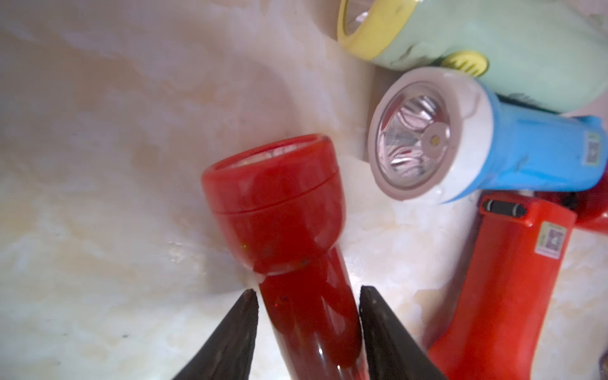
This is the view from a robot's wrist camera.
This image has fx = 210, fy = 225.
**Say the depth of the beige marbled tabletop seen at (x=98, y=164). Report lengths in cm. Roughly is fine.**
8

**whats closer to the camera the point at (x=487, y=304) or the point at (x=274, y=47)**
point at (x=274, y=47)

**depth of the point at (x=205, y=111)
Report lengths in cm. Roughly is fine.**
9

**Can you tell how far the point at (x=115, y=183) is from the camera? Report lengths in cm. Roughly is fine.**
8

